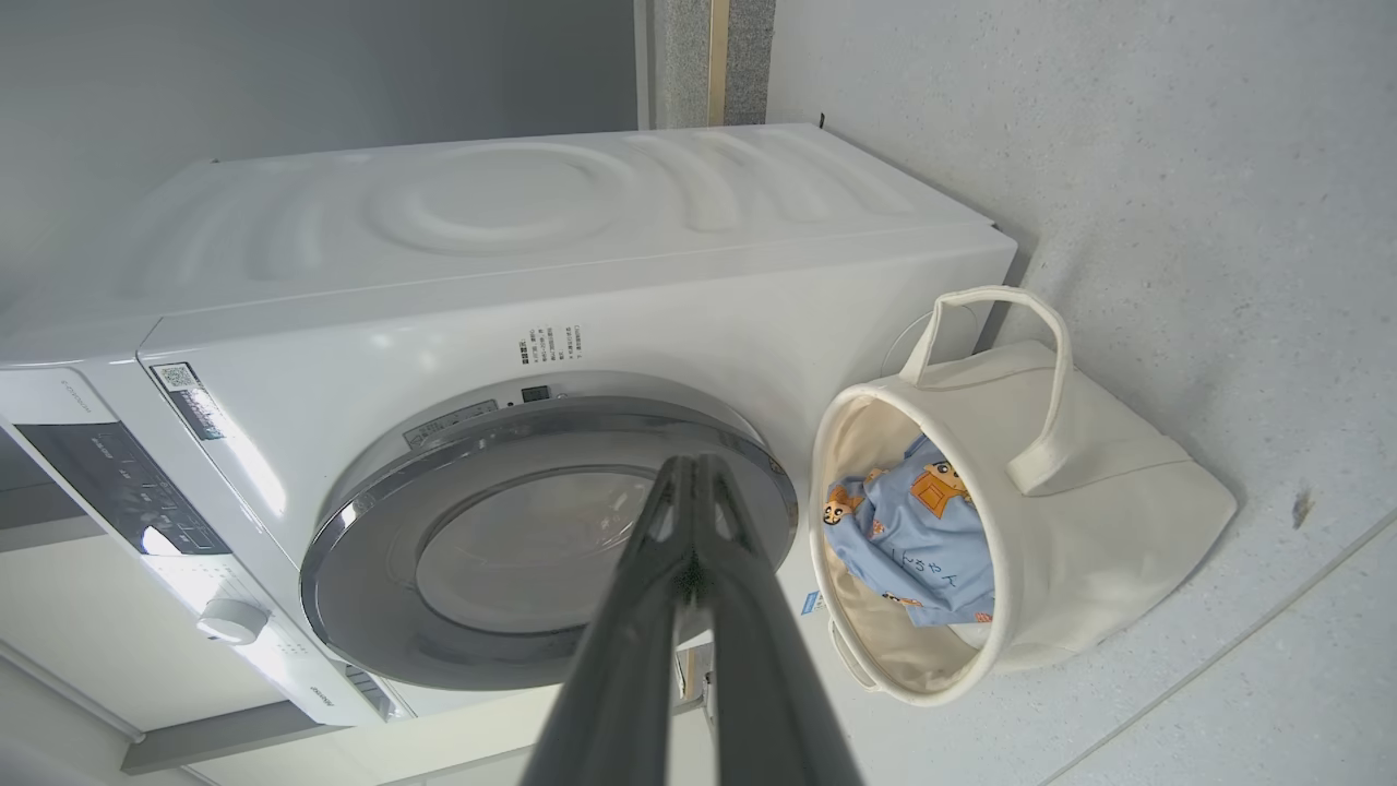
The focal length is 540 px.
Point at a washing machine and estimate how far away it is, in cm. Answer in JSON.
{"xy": [366, 369], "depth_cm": 41.2}
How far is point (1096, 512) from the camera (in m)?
0.37
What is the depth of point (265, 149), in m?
0.96
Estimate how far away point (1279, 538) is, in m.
0.38
